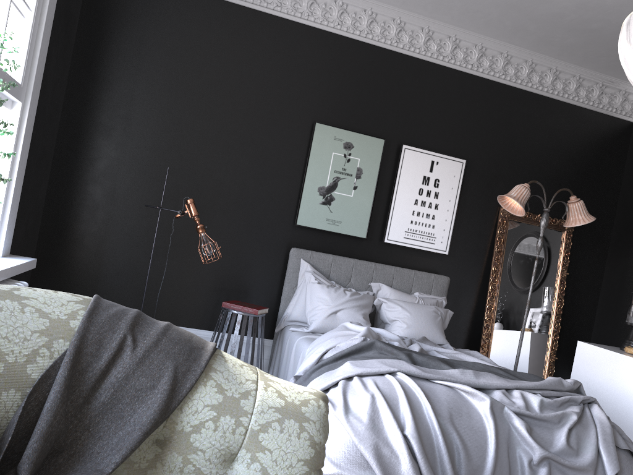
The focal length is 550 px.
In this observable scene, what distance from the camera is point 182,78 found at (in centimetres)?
525

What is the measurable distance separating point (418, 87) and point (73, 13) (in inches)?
134

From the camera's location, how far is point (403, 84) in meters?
5.81

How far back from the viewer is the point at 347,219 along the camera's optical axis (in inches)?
224

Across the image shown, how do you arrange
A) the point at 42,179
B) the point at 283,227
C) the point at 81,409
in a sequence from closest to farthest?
the point at 81,409 → the point at 42,179 → the point at 283,227

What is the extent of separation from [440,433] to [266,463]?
1.80m

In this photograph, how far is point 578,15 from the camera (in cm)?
506

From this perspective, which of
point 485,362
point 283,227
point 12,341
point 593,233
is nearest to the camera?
point 12,341

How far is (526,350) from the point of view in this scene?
6.20 metres

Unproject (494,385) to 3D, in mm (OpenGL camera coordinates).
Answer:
(1146, -877, -3523)

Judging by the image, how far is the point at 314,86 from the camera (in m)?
5.58

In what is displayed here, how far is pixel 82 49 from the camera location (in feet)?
16.4

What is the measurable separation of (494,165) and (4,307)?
5.70 metres

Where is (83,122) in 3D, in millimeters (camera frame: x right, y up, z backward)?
(-2150, 1157, -5050)

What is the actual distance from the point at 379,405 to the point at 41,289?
6.90ft

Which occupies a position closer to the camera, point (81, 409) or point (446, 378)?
point (81, 409)

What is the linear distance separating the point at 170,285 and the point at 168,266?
7.2 inches

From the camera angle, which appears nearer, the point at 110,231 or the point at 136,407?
the point at 136,407

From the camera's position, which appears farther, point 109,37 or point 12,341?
point 109,37

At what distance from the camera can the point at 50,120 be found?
469 centimetres

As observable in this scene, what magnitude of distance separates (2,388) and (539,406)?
315 cm

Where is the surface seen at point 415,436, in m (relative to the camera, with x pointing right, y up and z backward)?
(0.53, -0.99, -2.90)

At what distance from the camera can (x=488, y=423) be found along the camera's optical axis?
3.19m
